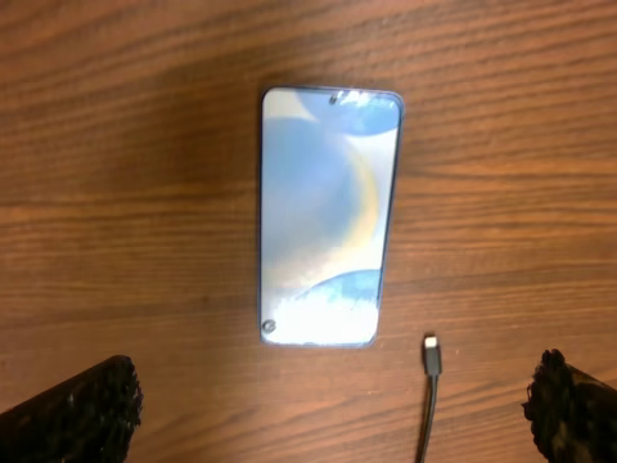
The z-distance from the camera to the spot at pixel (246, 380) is 290 millimeters.
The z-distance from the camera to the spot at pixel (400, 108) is 216 millimeters.
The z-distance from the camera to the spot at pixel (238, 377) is 289 millimeters.
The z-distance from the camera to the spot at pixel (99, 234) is 250 millimeters.
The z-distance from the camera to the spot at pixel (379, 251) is 246 millimeters.
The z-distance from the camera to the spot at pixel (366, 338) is 269 millimeters.
